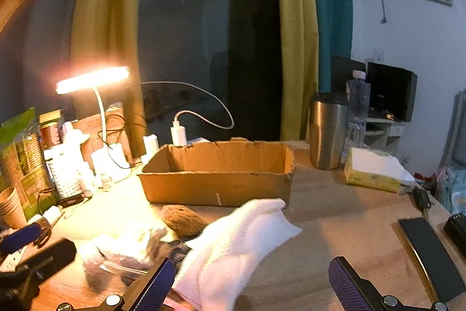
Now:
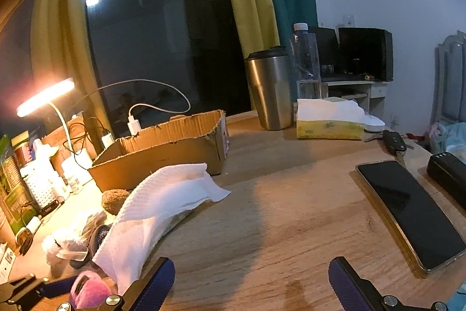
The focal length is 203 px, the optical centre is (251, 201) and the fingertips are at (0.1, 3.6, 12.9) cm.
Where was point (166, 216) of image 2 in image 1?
[263, 252]
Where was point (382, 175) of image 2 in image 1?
[416, 230]
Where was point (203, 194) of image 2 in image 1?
[288, 233]
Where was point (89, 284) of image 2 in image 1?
out of view
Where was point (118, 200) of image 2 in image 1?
[189, 221]
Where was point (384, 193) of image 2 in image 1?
[417, 245]
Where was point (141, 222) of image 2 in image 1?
[240, 255]
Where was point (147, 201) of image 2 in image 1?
[245, 236]
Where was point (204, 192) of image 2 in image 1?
[288, 231]
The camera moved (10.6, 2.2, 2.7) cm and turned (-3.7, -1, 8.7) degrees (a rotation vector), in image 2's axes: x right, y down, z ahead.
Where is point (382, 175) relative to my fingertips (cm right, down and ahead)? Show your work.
Same point in image 1: (416, 230)
Lens distortion: too large to triangulate
Estimated depth ≈ 20.7 cm
Right of the camera ≈ 16.0 cm
Down from the camera ≈ -3.1 cm
From the fingertips = (right, down, depth) - fingertips = (16.0, -3.1, 20.7) - (0.1, 3.6, 12.9) = (15.9, -6.7, 7.8) cm
Between the fingers? no
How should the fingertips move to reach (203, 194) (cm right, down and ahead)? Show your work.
Same point in image 1: (288, 233)
Lens distortion: small
Without the rotation = (288, 233) rotated by (3.7, 1, -8.7) degrees = (295, 214)
Parallax in x = 295 - 203 = 92 px
Pixels from centre = 295 - 251 = 44 px
Depth = (focal length · move right - pixels from centre · move ahead) / parallax = (203 · 10.6 - 44 · 2.7) / 92 = (2151.8 - 118.8) / 92 = 2033 / 92 = 22.1 cm
Right of the camera = (x - centre x) · depth / focal length = (203 - 251) · 22.1 / 203 = -5.2 cm
Down from the camera = (y - centre y) · depth / focal length = (194 - 201) · 22.1 / 203 = -0.8 cm
From the fingertips = (right, down, depth) - fingertips = (-5.2, -0.8, 22.1) - (0.1, 3.6, 12.9) = (-5.3, -4.4, 9.2) cm
Between the fingers? no
